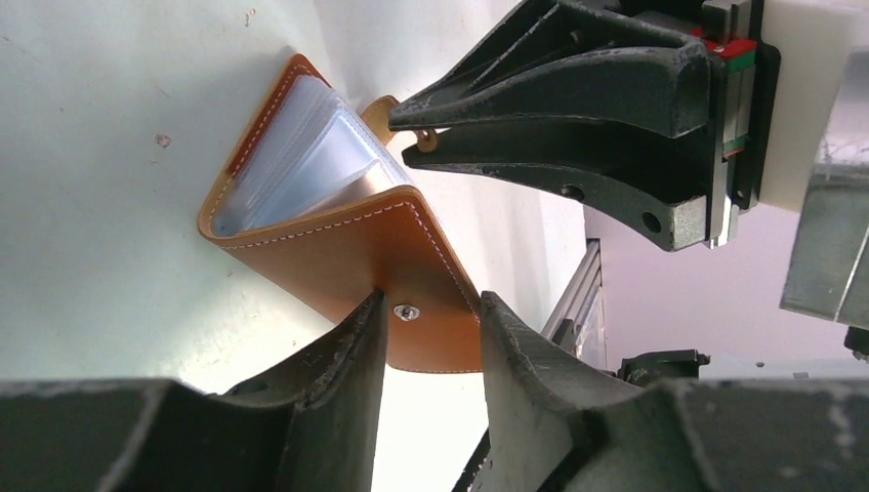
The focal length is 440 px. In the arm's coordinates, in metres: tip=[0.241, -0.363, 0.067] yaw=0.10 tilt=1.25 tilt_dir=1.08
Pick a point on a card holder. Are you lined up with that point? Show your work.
Card holder: pixel (315, 243)
Going straight down, the gripper lands at: (432, 300)
Offset right in the image ≈ -0.032 m
Offset up in the image ≈ 0.018 m
Image right, in the arm's axes = (cos(yaw), sin(yaw)) = (cos(0.10), sin(0.10)) = (0.995, 0.100)
Image up, in the arm's axes = (-sin(yaw), cos(yaw)) = (-0.100, 0.995)
Move = offset right × image right + offset up × image up = -0.032 × (0.995, 0.100) + 0.018 × (-0.100, 0.995) = (-0.034, 0.015) m
Goal = tip + move = (0.241, -0.363) + (-0.034, 0.015) = (0.207, -0.348) m
Distance to move = √((-0.034)² + 0.015²) = 0.037 m
Lined up (within 0.02 m)? 0.037 ≥ 0.02, so no
